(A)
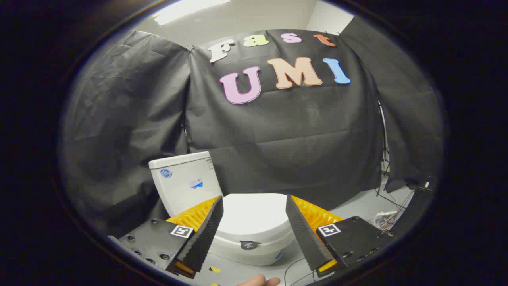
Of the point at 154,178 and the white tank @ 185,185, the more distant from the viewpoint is the white tank @ 185,185.
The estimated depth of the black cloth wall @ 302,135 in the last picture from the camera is 796 millimetres.
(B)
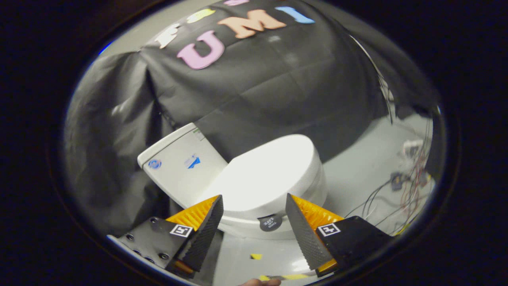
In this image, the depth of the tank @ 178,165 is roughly 442 millimetres.
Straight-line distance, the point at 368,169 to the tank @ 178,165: 926 millimetres.
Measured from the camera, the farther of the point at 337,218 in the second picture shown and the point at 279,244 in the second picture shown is the point at 279,244 in the second picture shown.
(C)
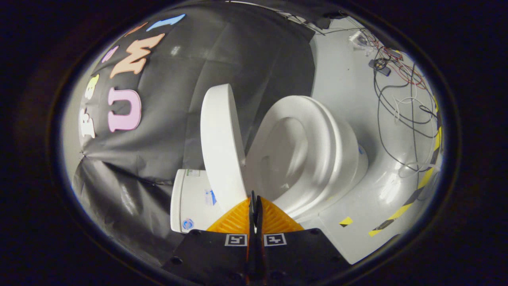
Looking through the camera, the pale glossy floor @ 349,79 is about 454 millimetres away.
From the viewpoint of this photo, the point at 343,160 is 180 millimetres away.
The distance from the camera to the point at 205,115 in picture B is 747 millimetres.
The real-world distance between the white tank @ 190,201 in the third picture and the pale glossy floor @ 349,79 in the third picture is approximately 954 millimetres.
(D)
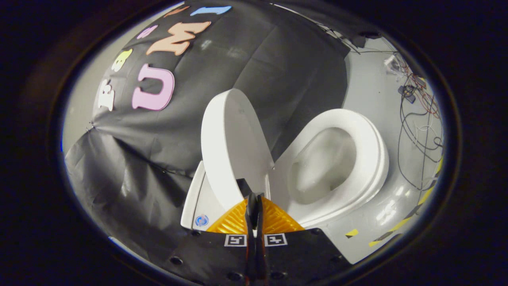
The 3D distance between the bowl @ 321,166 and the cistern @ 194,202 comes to 442 millimetres.
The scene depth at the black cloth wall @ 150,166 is 602 millimetres.
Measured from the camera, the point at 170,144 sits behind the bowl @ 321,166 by 240 millimetres.
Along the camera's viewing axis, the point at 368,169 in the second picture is 520 millimetres out.
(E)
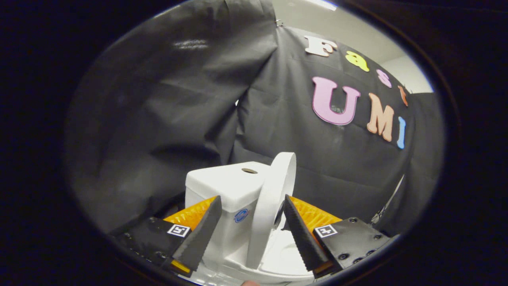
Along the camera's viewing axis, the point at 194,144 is 351 millimetres out.
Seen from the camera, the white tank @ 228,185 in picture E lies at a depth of 204 millimetres.
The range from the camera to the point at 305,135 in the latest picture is 654 millimetres.
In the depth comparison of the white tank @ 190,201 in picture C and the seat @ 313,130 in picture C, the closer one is the seat.
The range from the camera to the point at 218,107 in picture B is 721 millimetres.
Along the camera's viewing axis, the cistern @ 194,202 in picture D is 334 millimetres out.
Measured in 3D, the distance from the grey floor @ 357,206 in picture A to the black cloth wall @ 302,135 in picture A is 788 millimetres.
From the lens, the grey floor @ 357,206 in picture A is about 672 millimetres away.
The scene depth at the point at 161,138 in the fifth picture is 266 millimetres.
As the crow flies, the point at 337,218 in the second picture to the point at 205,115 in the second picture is 829 millimetres.
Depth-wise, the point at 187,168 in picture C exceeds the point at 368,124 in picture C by 321 millimetres.
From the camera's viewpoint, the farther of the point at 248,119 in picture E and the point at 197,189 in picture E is the point at 248,119 in picture E.
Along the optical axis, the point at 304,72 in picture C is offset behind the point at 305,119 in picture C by 413 millimetres.
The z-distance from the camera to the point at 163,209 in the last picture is 265 millimetres.
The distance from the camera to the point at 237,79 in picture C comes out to 583 millimetres.
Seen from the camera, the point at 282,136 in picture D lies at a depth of 735 millimetres.
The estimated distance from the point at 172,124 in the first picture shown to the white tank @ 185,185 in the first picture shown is 533 millimetres.
